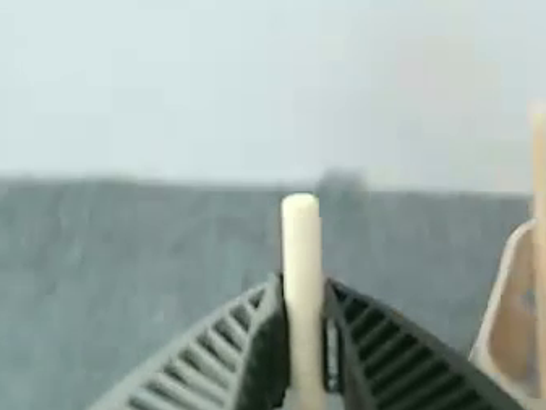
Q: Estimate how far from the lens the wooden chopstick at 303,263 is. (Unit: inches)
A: Its depth is about 5.0 in.
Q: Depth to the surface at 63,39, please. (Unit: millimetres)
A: About 491 mm.
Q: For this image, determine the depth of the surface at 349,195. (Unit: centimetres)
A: I'd estimate 47.3 cm.
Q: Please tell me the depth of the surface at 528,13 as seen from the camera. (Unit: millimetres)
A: Somewhere near 430 mm.
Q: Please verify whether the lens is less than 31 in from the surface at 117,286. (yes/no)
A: yes
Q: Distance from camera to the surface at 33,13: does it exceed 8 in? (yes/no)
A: yes
